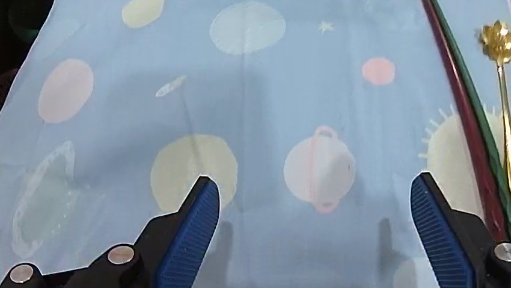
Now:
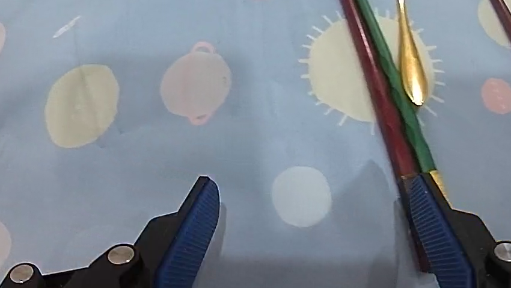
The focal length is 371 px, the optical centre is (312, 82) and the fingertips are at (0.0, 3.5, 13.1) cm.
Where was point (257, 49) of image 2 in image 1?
[378, 139]
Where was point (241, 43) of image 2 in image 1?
[362, 131]
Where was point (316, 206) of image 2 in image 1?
out of view
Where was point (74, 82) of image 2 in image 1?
[184, 150]
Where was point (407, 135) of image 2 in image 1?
[508, 231]
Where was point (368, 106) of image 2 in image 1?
[478, 204]
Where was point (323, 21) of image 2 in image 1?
[438, 115]
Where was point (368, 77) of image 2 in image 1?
[478, 175]
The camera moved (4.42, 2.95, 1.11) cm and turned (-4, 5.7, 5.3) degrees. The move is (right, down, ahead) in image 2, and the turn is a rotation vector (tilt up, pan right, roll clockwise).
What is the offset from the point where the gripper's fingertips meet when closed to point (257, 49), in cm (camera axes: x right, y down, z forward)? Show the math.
Match in image 1: (378, 139)
Lens distortion: small
Corrected for the turn = (378, 139) rotated by (4, -5.7, -5.3) degrees = (344, 108)
Shift in x = 344 - 257 = 87 px
Pixels from centre = 344 - 312 = 32 px
Depth = (focal length * move right - pixels from centre * move ahead) / shift = (371 * 4.42 - 32 * 1.11) / 87 = (1639.82 - 35.52) / 87 = 1604.3 / 87 = 18.4 cm
Right of the camera = (x - centre x) * depth / focal length = (257 - 312) * 18.4 / 371 = -2.7 cm
Down from the camera = (y - centre y) * depth / focal length = (49 - 82) * 18.4 / 371 = -1.6 cm
Offset = (right, down, depth) - fingertips = (-2.7, -1.6, 18.4) - (0.0, 3.5, 13.1) = (-2.7, -5.1, 5.3) cm
Between the fingers? no
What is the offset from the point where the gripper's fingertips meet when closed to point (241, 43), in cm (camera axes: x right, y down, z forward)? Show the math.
Match in image 1: (362, 131)
Lens distortion: small
Corrected for the turn = (362, 131) rotated by (4, -5.7, -5.3) degrees = (328, 101)
Shift in x = 328 - 241 = 87 px
Pixels from centre = 328 - 312 = 16 px
Depth = (focal length * move right - pixels from centre * move ahead) / shift = (371 * 4.42 - 16 * 1.11) / 87 = (1639.82 - 17.76) / 87 = 1622.06 / 87 = 18.6 cm
Right of the camera = (x - centre x) * depth / focal length = (241 - 312) * 18.6 / 371 = -3.6 cm
Down from the camera = (y - centre y) * depth / focal length = (43 - 82) * 18.6 / 371 = -2.0 cm
Offset = (right, down, depth) - fingertips = (-3.6, -2.0, 18.6) - (0.0, 3.5, 13.1) = (-3.6, -5.5, 5.5) cm
Between the fingers? no
